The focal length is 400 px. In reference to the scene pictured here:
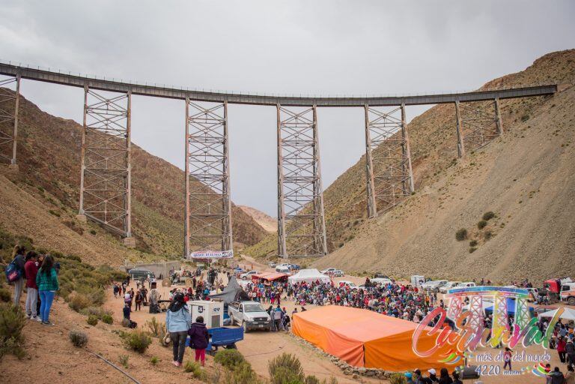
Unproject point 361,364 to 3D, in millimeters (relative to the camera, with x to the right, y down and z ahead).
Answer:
(1842, 4291, 9953)

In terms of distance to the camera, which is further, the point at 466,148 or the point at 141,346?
the point at 466,148

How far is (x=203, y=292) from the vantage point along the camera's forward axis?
20453mm

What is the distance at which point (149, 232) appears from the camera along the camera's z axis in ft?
197

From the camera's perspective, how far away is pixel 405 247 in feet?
114

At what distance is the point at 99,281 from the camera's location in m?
19.9

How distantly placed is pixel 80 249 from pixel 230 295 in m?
14.7

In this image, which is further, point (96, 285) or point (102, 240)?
point (102, 240)

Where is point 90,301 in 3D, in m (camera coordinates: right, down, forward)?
(-6.29, 3.47, 12.71)

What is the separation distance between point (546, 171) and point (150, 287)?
94.9 feet

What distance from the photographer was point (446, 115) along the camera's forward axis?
251 ft

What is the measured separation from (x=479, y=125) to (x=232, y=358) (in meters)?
63.1

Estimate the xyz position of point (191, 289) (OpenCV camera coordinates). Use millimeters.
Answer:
(-5054, 5133, 20938)

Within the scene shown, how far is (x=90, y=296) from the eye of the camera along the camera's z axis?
1378cm

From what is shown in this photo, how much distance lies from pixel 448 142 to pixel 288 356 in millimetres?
60047

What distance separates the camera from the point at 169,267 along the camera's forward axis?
34.1m

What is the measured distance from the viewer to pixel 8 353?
5.54 m

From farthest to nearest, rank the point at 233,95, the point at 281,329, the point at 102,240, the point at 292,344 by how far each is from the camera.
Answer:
1. the point at 233,95
2. the point at 102,240
3. the point at 281,329
4. the point at 292,344

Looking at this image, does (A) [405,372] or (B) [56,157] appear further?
(B) [56,157]

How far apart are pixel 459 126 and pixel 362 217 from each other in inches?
776

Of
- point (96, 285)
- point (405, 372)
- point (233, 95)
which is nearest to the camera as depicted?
point (405, 372)

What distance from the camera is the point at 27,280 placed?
7.29 m

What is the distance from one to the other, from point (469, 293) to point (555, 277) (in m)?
10.8
